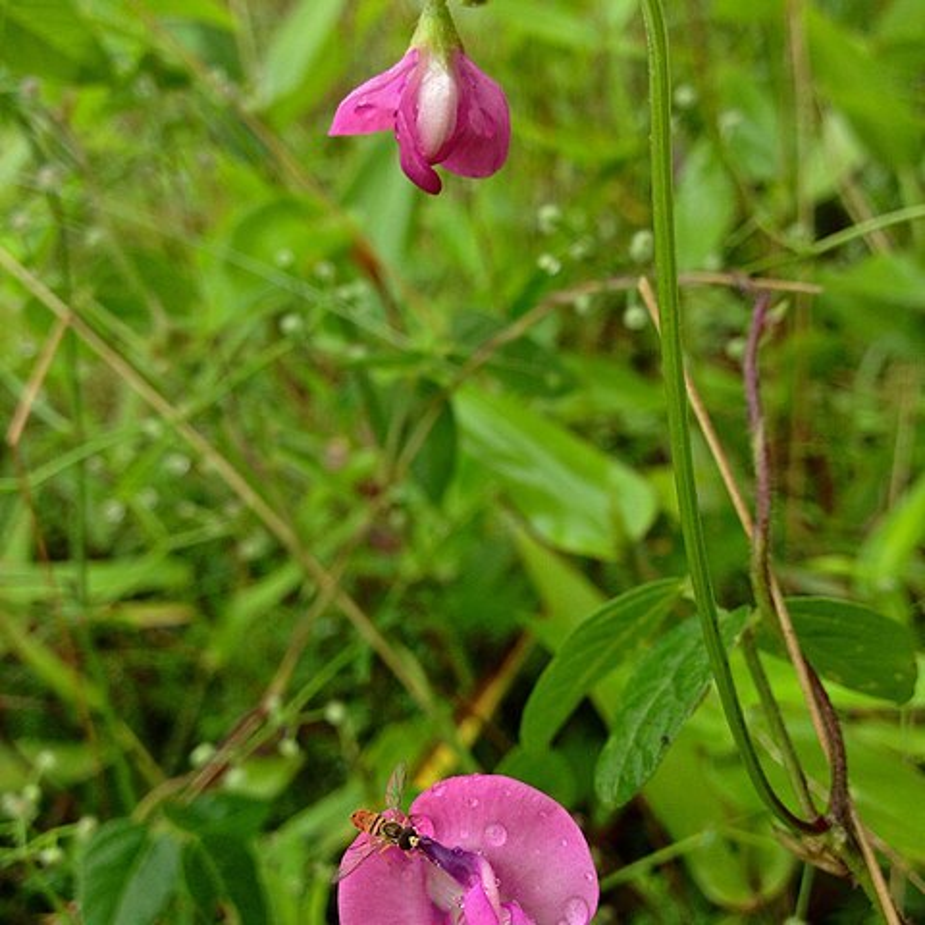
how about the pointed green leaf @ [658, 708], is it farther than 30 centimeters from the camera
Reply YES or NO.
Answer:
NO
Looking at this photo, what's the depth of the green leaf @ [555, 476]?
Answer:
33.8 centimeters
Pick the nearer of point [396, 528] and the pink flower @ [434, 108].
Answer:
The pink flower @ [434, 108]
Let me know the depth of the flower petal @ [478, 124].
Answer:
19.1 centimeters
Report the depth value at the small fly.
Answer:
18.3 centimeters
